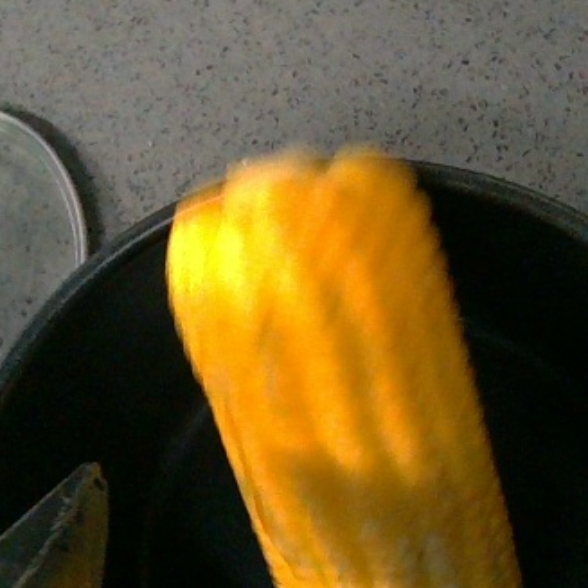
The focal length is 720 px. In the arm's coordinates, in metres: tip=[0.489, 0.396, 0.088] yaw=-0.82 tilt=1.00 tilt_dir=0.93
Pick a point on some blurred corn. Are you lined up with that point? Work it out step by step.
Blurred corn: pixel (360, 490)
Where the gripper would land, going straight down: (372, 516)
Offset right in the image ≈ -0.002 m
Offset up in the image ≈ 0.005 m
Image right, in the arm's axes = (cos(yaw), sin(yaw)) = (cos(-0.82), sin(-0.82)) = (0.682, -0.731)
Image up, in the arm's axes = (-sin(yaw), cos(yaw)) = (0.731, 0.682)
Move = offset right × image right + offset up × image up = -0.002 × (0.682, -0.731) + 0.005 × (0.731, 0.682) = (0.002, 0.005) m
New position = tip + move = (0.489, 0.396) + (0.002, 0.005) = (0.491, 0.401) m
Length of the move = √(0.002² + 0.005²) = 0.005 m
Lined up (within 0.02 m)? 0.005 < 0.02, so yes
